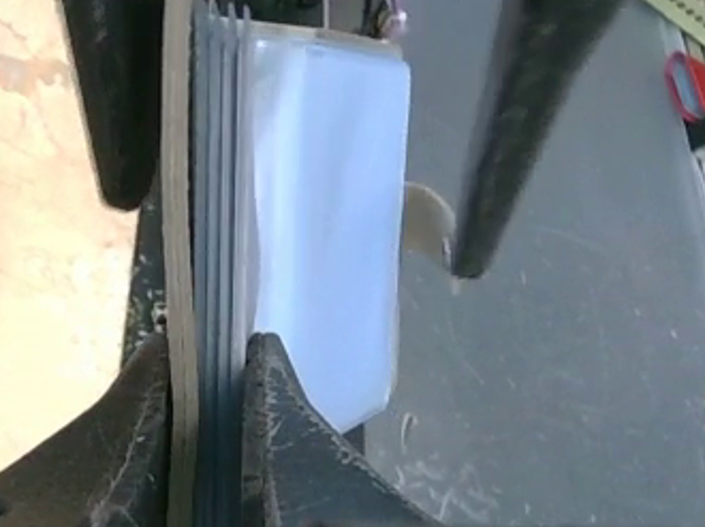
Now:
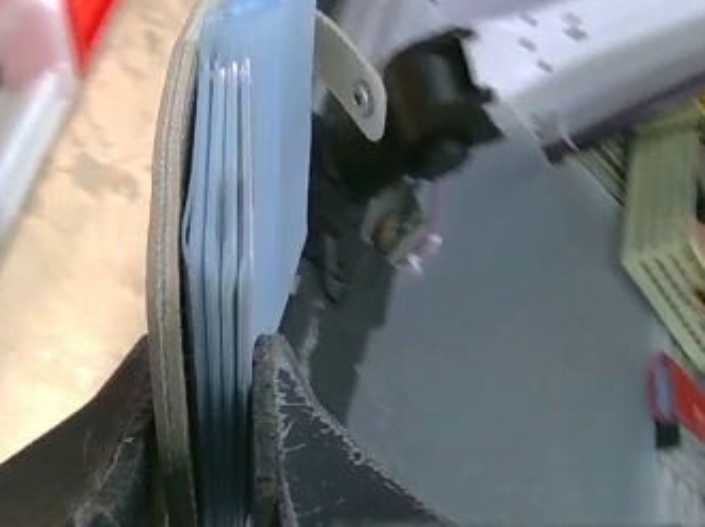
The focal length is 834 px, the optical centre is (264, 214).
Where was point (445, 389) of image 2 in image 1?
[454, 162]
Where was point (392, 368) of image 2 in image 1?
hidden
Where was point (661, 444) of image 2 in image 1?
[696, 144]
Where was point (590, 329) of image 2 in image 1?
[593, 53]
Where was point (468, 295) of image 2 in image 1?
[454, 61]
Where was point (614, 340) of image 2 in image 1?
[621, 56]
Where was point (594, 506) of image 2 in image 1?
[640, 225]
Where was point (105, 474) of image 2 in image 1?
on the gripper
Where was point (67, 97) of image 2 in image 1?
out of view
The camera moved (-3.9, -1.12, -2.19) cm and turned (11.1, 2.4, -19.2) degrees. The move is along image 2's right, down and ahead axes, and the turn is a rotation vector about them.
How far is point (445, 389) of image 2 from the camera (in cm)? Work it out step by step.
In image 1: (454, 162)
Lens distortion: small
With the camera's turn undone = (454, 162) rotated by (-11.1, -2.4, 19.2) degrees = (400, 381)
Parallax in x = 400 - 445 = -45 px
Pixels from centre = 400 - 264 = 136 px
Depth = (focal length × move right - pixels from centre × move ahead) / parallax = (834 × (-3.9) - 136 × (-2.19)) / (-45) = (-3252.6 - (-297.84)) / (-45) = -2954.76 / (-45) = 65.7 cm
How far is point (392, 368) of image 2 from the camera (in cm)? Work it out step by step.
In image 1: hidden, so can't triangulate
Depth by eye ≈ 61.5 cm
